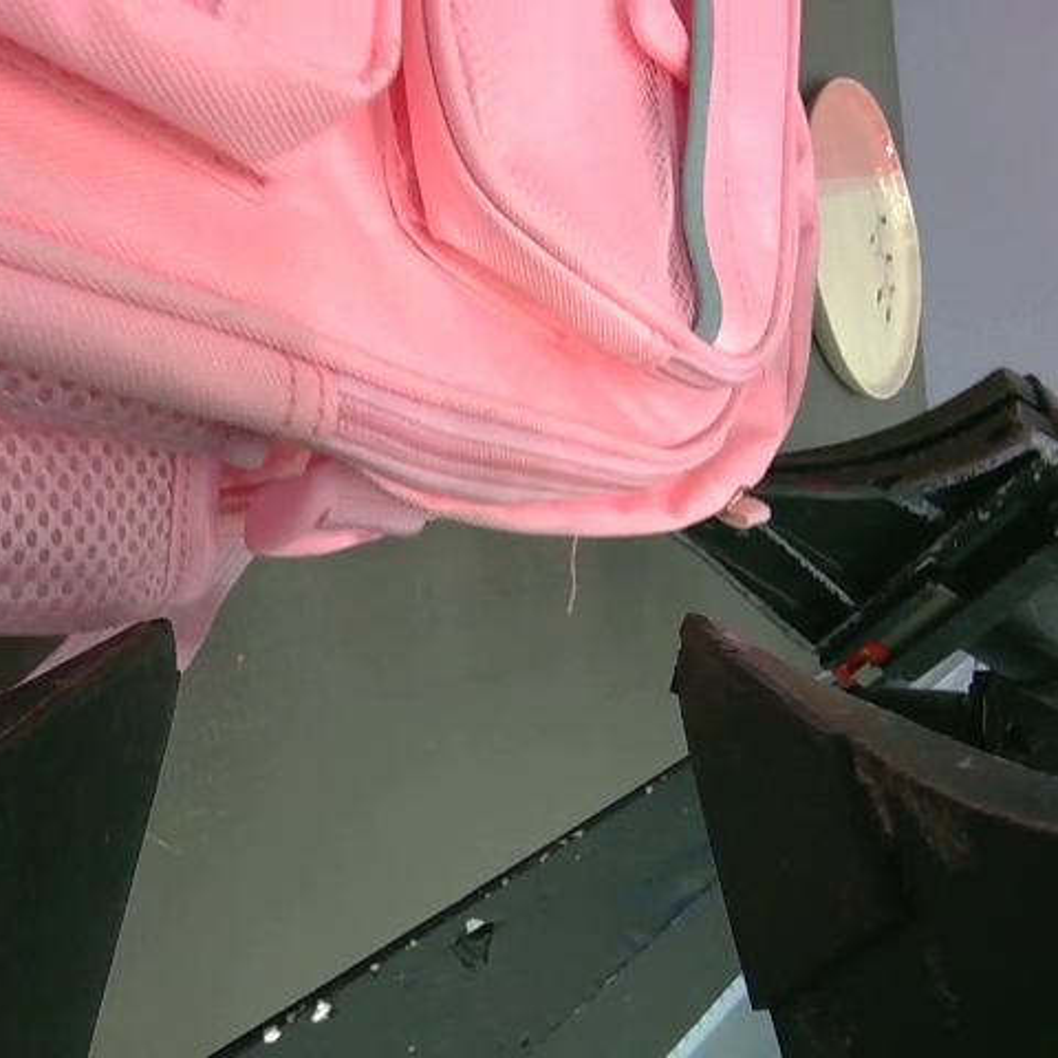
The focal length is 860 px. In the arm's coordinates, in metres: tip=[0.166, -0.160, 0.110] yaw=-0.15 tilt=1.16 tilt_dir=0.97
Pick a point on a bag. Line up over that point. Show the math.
Bag: pixel (113, 298)
Going straight down, the gripper lands at: (144, 634)
Gap right in the image ≈ -0.058 m
Gap up in the image ≈ 0.046 m
Image right, in the arm's axes = (cos(yaw), sin(yaw)) = (cos(-0.15), sin(-0.15)) = (0.989, -0.149)
Image up, in the arm's axes = (-sin(yaw), cos(yaw)) = (0.149, 0.989)
Move = gap right × image right + gap up × image up = -0.058 × (0.989, -0.149) + 0.046 × (0.149, 0.989) = (-0.051, 0.054) m
Goal = tip + move = (0.166, -0.160) + (-0.051, 0.054) = (0.115, -0.106) m
Length of the move = √((-0.051)² + 0.054²) = 0.074 m
Lined up to begin with (within 0.02 m)? 0.074 ≥ 0.02, so no
